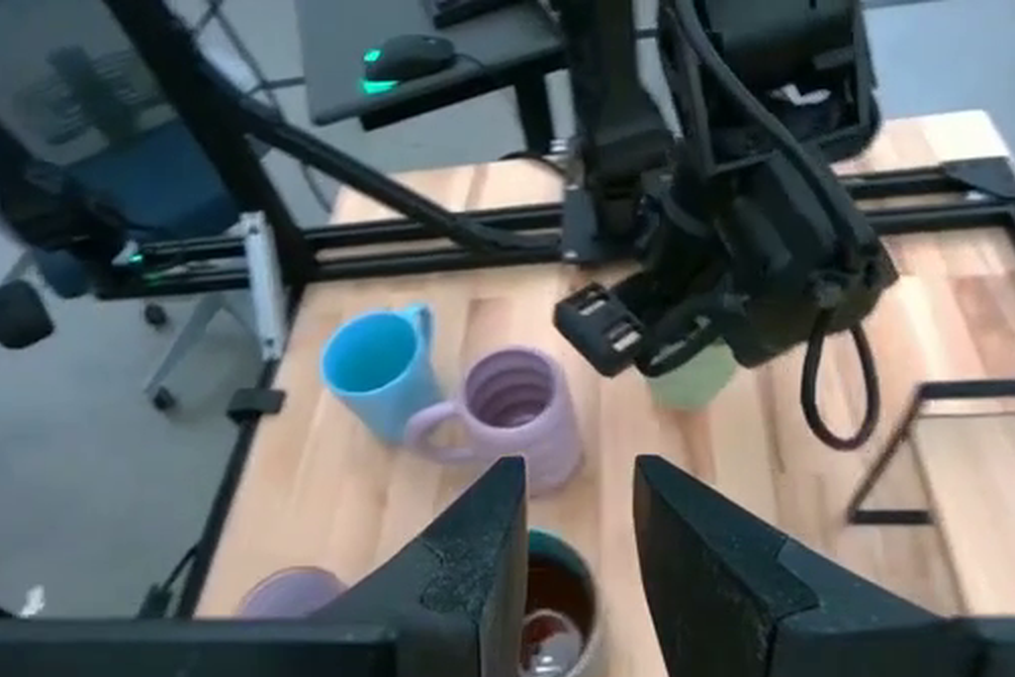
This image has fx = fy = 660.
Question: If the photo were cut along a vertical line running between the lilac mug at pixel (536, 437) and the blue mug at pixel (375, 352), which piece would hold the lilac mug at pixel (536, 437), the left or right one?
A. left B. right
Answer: B

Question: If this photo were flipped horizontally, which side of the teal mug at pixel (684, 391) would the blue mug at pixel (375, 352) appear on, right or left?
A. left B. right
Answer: B

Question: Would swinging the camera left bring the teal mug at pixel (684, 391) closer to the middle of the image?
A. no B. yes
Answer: A

